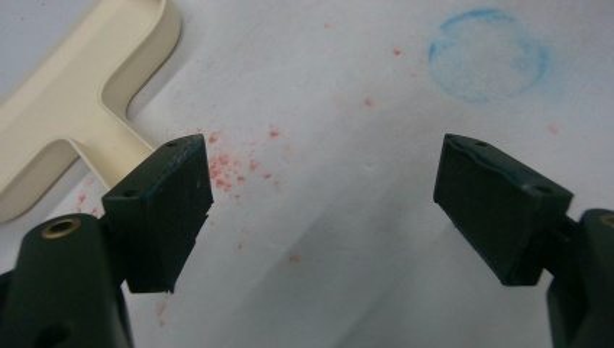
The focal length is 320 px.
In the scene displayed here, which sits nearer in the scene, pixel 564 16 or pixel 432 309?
pixel 432 309

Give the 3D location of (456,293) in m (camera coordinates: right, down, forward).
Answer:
(0.051, 0.041, 0.108)

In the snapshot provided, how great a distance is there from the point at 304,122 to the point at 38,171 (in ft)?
0.465

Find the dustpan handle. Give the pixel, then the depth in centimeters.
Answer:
(78,109), 19.2 centimeters

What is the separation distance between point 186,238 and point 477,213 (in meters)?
0.079

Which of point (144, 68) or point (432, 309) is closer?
point (432, 309)

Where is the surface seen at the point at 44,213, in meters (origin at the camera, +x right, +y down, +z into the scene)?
(-0.143, 0.021, 0.170)

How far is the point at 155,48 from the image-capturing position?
17.6cm

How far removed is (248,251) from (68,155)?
119 millimetres

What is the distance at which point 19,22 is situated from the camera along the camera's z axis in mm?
249

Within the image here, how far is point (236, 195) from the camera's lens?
0.143 meters

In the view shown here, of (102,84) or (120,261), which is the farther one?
(102,84)

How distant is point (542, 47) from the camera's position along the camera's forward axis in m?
0.129

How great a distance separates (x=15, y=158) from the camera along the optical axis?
0.192m

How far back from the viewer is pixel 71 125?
0.619ft

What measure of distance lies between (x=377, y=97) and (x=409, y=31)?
0.039m

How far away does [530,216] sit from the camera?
0.221ft

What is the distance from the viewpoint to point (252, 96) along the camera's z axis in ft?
0.526
